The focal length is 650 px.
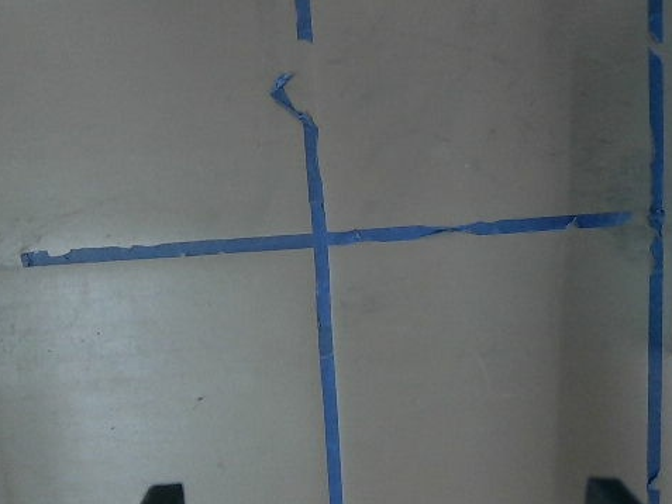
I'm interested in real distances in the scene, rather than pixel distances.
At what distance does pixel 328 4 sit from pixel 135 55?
135mm

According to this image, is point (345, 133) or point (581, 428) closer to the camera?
point (345, 133)

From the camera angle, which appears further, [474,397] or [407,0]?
[474,397]

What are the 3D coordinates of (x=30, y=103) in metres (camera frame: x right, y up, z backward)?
(-0.209, 0.102, -0.446)

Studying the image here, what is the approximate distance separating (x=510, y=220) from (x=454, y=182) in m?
0.05

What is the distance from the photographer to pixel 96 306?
46.6 centimetres

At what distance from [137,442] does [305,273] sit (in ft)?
0.58

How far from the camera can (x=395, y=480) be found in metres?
0.49

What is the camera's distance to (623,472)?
1.598ft

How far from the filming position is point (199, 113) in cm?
44.8

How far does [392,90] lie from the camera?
44.7 centimetres

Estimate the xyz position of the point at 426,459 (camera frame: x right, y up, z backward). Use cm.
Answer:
(6.7, -15.5, -48.4)

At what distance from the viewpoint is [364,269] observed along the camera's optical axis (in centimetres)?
46.4

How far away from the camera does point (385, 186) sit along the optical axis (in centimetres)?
45.6

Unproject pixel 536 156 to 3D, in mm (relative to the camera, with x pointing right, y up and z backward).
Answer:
(139, 66, -454)

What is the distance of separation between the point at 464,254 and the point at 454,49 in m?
0.14

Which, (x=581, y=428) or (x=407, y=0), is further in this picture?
(x=581, y=428)

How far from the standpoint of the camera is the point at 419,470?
485mm

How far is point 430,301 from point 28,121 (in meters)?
0.31

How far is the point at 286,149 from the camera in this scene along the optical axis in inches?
17.79

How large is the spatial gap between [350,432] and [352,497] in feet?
0.17
